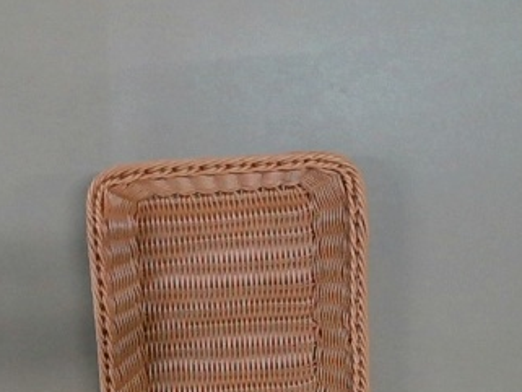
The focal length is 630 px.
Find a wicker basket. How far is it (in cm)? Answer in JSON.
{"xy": [233, 332], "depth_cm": 62.0}
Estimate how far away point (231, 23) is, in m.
0.58
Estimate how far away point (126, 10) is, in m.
0.58
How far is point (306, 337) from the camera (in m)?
0.62
